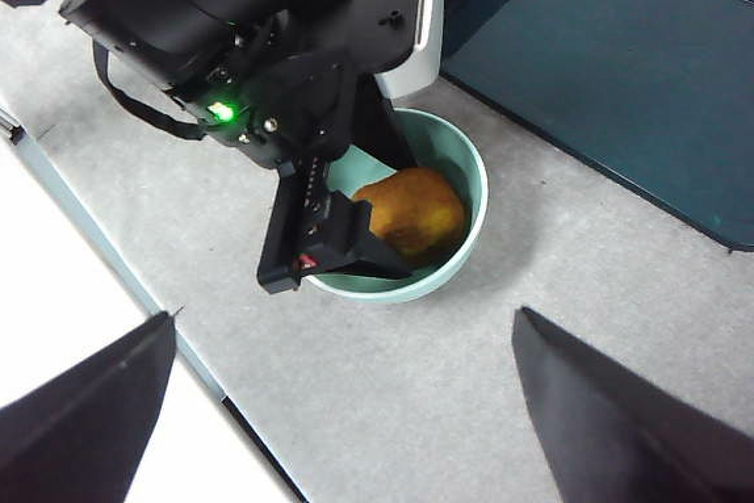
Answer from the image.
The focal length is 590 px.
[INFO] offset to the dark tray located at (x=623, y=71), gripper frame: 18 centimeters right, 0 centimeters up, 28 centimeters forward
